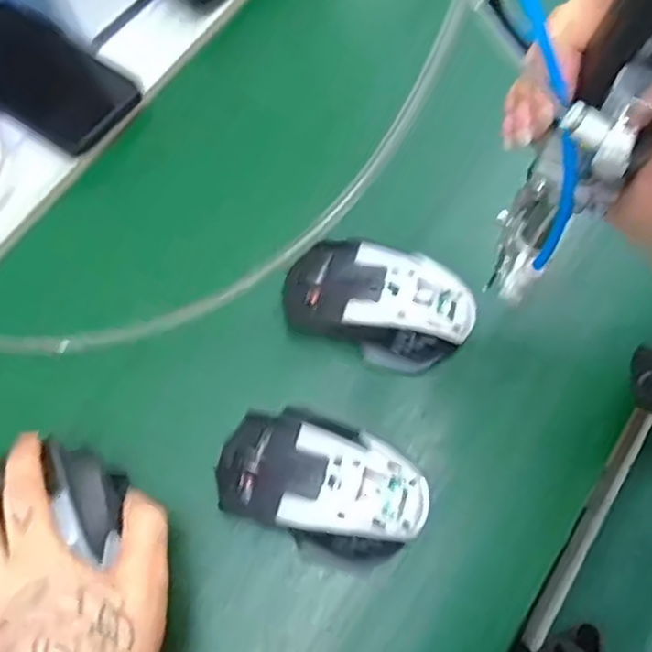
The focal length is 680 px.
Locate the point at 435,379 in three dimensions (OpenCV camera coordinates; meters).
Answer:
(0.070, 0.034, 0.440)

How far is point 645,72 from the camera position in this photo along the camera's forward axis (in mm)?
211

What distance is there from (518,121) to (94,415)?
1.017 ft

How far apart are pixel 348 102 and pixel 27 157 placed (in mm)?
274

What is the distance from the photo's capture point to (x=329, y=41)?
1.942ft

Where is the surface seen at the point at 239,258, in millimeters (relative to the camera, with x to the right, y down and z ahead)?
(-83, -64, 656)

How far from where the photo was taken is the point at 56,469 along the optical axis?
35.2cm

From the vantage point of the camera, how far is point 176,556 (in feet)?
1.304

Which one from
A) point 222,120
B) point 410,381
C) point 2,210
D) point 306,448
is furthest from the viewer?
point 222,120

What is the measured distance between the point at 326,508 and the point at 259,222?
1.171 ft

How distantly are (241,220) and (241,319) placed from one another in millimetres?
234

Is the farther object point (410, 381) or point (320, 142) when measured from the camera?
point (320, 142)

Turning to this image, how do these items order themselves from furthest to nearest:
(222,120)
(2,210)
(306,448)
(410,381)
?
1. (222,120)
2. (2,210)
3. (410,381)
4. (306,448)

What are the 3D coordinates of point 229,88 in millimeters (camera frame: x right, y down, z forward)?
(-85, -210, 604)

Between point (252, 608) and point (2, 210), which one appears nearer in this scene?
point (252, 608)

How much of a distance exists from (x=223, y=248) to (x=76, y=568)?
1.268 ft

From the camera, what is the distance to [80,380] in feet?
1.431

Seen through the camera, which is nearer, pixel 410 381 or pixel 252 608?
pixel 252 608

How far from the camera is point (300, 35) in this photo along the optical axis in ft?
1.938

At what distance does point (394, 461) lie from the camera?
38.6 cm

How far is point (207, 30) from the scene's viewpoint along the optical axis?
1.751ft

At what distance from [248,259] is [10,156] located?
0.233 m

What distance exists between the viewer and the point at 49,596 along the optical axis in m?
0.299
